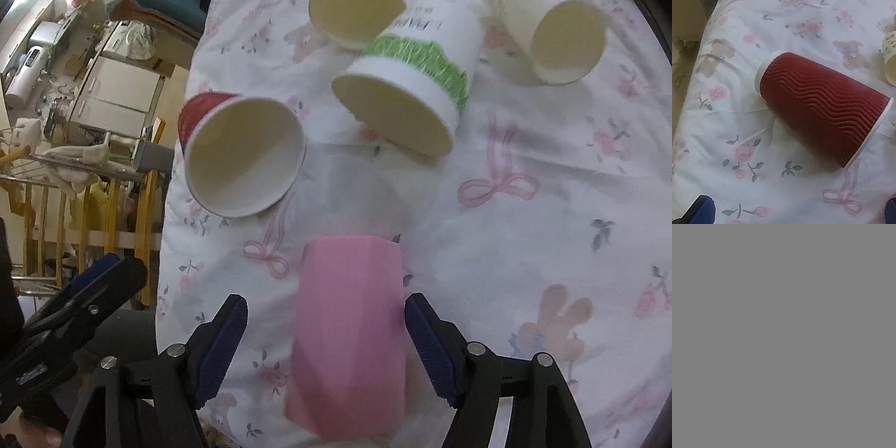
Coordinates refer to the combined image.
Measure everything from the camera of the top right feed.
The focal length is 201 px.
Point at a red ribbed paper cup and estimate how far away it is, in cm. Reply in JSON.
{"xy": [821, 107], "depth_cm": 16.7}
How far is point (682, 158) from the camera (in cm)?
18.9
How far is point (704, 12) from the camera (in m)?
0.402
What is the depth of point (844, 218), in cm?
19.6
